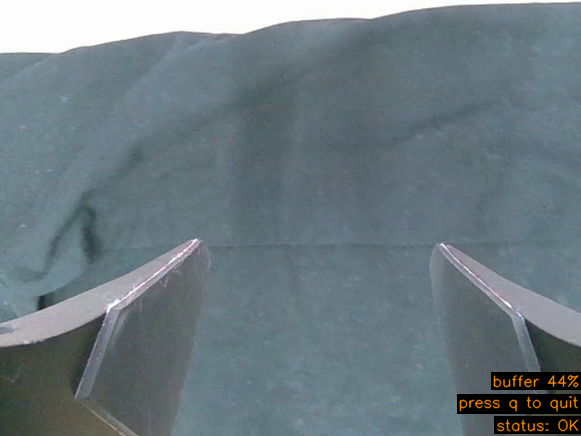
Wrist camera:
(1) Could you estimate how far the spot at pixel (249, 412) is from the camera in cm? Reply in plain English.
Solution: Around 26.6 centimetres.
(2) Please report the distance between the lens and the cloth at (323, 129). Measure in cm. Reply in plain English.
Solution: The cloth at (323, 129) sits about 23.3 centimetres away.
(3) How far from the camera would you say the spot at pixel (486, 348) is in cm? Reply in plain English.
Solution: Its depth is about 10.0 centimetres.
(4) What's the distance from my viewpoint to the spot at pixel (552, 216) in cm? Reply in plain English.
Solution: About 22.5 centimetres.
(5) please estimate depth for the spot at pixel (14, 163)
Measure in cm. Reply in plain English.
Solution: It's roughly 26.1 centimetres from the lens.
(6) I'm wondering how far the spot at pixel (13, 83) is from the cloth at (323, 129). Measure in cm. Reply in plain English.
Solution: They're about 17.0 centimetres apart.
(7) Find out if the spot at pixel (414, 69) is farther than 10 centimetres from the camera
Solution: yes
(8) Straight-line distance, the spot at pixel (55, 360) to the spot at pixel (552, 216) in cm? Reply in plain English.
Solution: Just about 22.9 centimetres.
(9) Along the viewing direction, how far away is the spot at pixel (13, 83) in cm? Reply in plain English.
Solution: That's 25.3 centimetres.
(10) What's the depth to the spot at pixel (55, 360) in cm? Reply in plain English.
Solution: I'd estimate 7.2 centimetres.
